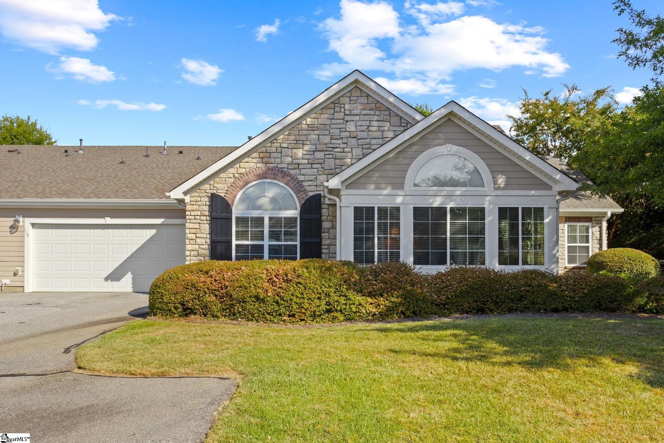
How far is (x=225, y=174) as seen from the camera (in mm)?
12328

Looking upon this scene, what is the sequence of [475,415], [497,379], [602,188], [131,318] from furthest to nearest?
1. [602,188]
2. [131,318]
3. [497,379]
4. [475,415]

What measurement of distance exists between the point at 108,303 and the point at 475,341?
9472 mm

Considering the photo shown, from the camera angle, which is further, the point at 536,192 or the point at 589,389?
the point at 536,192

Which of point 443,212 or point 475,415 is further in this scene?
point 443,212

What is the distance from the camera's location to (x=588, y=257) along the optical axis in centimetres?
1595

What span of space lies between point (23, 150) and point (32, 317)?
10.8 metres

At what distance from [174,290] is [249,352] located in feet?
11.5

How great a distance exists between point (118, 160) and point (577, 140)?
22664 millimetres

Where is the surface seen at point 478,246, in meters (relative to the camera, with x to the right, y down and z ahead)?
(3.55, 0.62, 11.05)

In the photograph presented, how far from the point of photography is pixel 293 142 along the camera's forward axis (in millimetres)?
12617

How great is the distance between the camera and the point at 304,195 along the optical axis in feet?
40.6

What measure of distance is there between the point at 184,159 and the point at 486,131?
11.2 metres

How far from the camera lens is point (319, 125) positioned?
41.9 ft

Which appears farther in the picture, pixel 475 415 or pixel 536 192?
pixel 536 192

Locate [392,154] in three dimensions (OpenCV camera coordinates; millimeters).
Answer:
(1485, -1630, 11094)

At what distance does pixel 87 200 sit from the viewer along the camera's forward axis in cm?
1360

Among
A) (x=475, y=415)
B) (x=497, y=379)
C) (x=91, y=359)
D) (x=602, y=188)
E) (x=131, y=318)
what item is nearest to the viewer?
(x=475, y=415)

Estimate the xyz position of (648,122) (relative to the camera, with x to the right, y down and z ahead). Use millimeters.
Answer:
(6977, -2183, 10031)

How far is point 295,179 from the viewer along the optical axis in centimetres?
1244

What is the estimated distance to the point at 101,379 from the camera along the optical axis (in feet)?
18.1

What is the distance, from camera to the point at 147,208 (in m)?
13.9

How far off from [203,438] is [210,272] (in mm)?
5814
